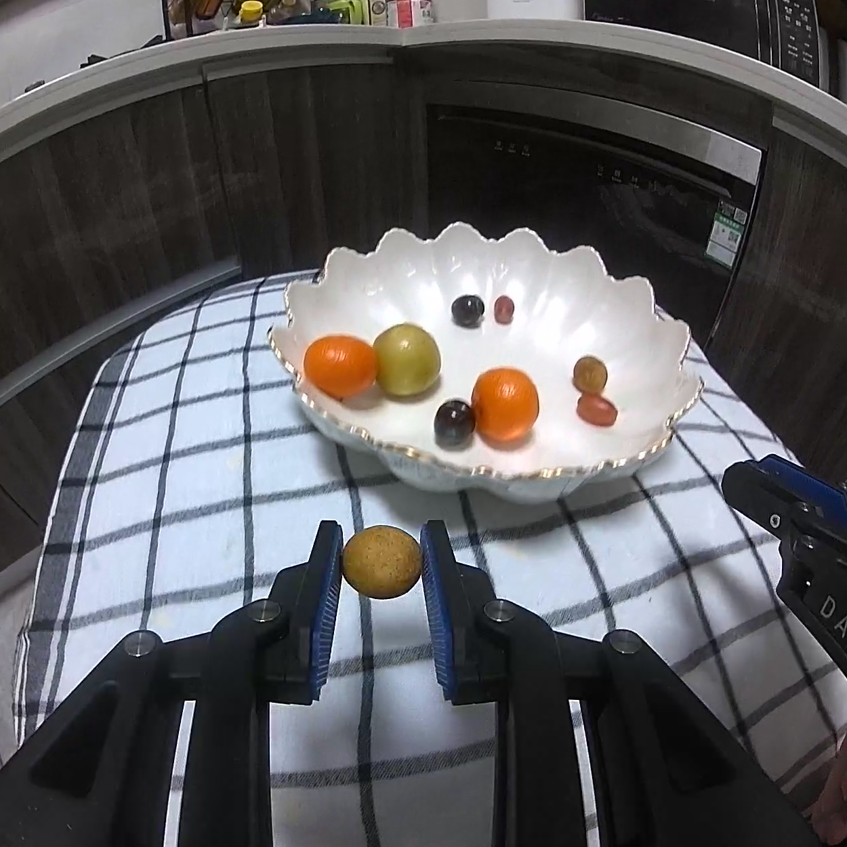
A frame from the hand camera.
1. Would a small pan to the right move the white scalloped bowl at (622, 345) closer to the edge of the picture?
no
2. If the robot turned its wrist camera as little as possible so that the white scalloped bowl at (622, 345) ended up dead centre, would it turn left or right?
right
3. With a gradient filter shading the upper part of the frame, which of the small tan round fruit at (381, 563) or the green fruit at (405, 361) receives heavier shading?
the green fruit
